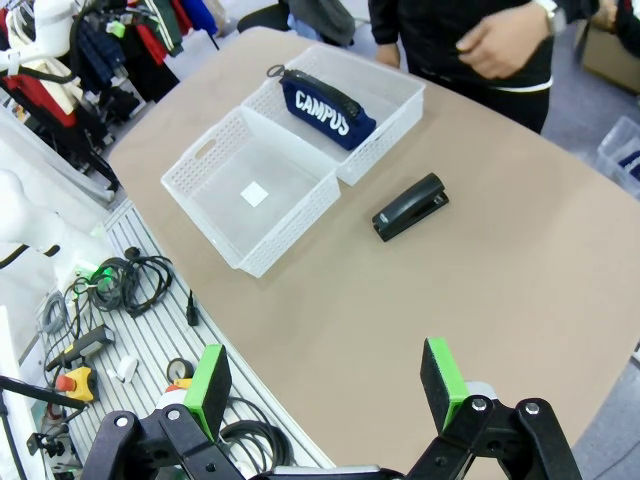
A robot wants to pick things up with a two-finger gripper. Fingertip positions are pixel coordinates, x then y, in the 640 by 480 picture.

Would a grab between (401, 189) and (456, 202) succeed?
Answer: Yes

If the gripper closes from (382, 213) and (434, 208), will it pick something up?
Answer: No

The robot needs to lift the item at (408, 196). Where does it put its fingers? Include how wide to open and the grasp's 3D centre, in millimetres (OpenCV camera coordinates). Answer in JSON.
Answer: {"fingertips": [[397, 191], [427, 225]], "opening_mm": 75, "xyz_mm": [134, -57, 519]}

